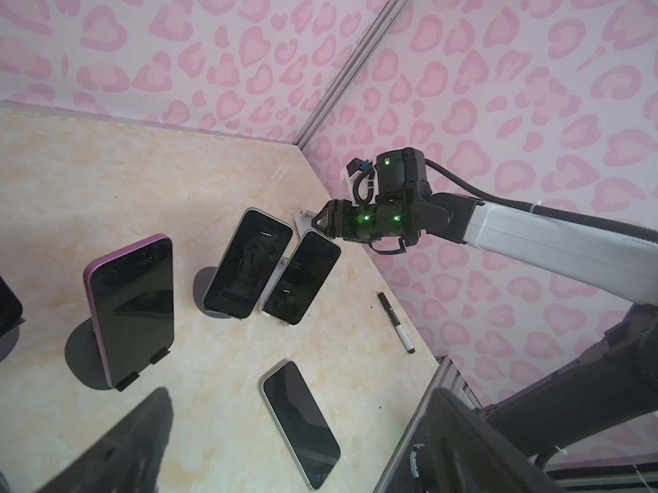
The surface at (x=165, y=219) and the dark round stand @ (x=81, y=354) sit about 216 mm from each other.
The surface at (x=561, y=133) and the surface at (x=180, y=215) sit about 734 mm from each other.
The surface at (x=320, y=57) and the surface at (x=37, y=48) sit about 549 mm from each other.
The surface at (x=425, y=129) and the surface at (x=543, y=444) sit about 610 mm from each other.
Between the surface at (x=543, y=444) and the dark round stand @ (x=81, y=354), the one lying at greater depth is the surface at (x=543, y=444).
